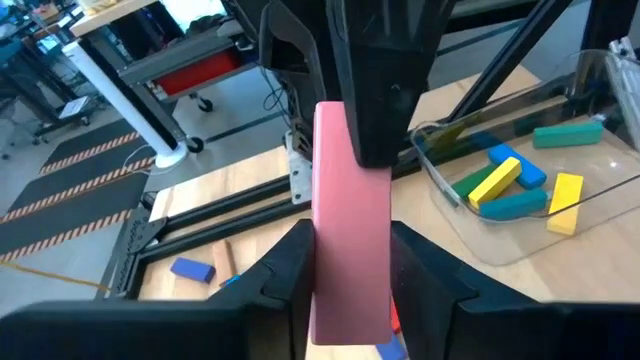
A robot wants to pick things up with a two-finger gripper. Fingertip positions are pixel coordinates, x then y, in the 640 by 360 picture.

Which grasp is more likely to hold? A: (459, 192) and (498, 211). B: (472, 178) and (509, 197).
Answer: B

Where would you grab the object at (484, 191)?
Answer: [[482, 176], [508, 191]]

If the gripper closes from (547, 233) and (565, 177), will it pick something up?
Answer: Yes

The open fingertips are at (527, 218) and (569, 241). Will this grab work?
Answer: No

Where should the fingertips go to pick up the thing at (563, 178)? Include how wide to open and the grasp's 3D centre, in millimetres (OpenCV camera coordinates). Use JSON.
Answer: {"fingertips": [[544, 191], [586, 211]], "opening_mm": 47, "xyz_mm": [286, 22, 380]}

